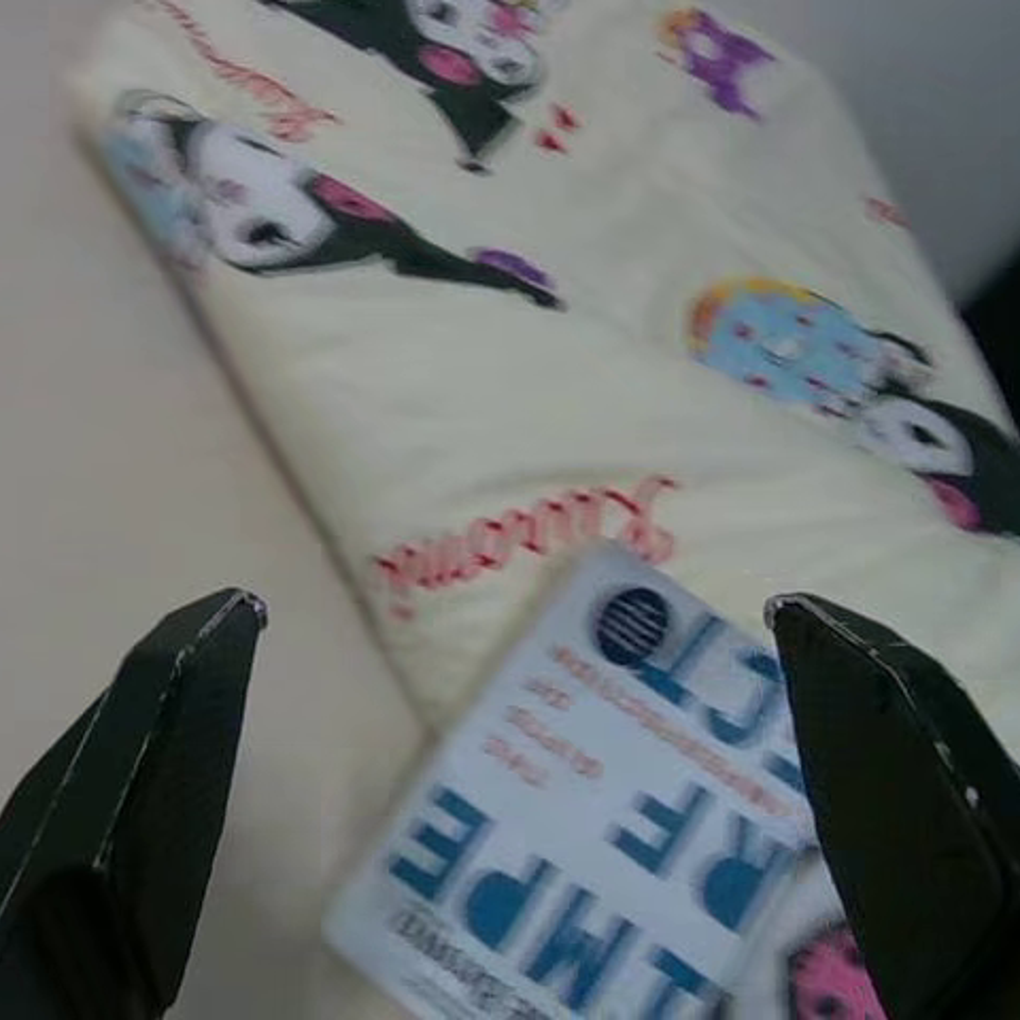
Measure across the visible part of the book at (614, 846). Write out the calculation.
Actual size: about 13.9 cm
Endpoints: (453, 730), (751, 945)
Apparent size = sqrt((751 - 453)^2 + (945 - 730)^2) = 367 px
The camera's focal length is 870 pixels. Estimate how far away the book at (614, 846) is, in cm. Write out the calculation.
Distance = focal length * actual size / apparent size = 870 * 13.9 / 367 = 33.0 cm
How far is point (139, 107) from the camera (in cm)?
47.3
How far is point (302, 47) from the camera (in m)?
0.603
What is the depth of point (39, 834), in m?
0.068
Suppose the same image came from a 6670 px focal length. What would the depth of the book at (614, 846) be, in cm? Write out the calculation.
Distance = focal length * actual size / apparent size = 6670 * 13.9 / 367 = 252.6 cm
